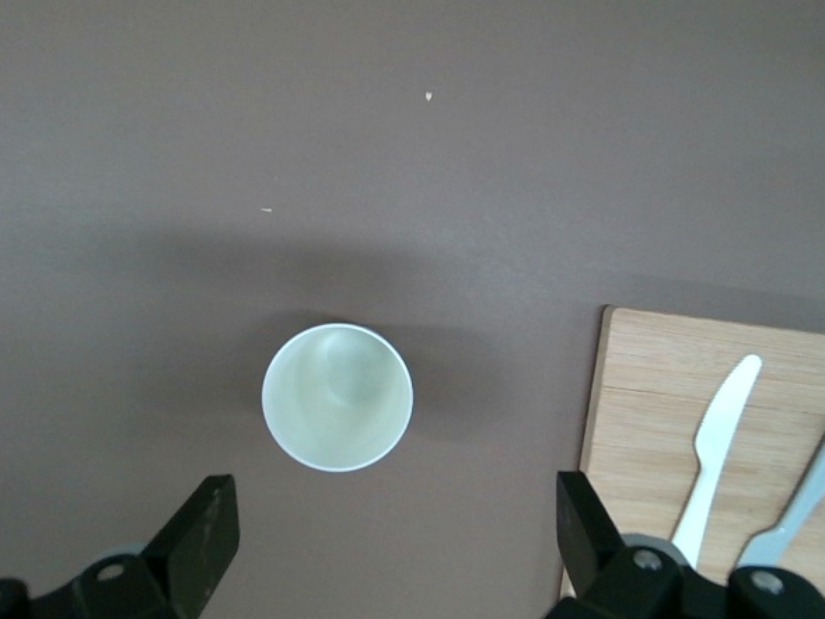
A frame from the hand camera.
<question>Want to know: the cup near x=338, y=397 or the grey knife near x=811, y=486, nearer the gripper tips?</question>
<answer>The cup</answer>
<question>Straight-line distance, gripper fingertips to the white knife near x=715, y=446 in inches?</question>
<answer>10.8 in</answer>
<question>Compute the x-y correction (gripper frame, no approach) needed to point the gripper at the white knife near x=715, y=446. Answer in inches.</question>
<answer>7.8 in to the right, 2.6 in down</answer>
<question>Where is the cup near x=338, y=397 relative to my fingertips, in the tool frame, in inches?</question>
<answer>1.9 in to the left, 1.4 in down, 7.4 in forward</answer>
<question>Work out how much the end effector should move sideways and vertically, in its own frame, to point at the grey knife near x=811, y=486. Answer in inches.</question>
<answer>10.3 in to the right, 3.7 in down</answer>
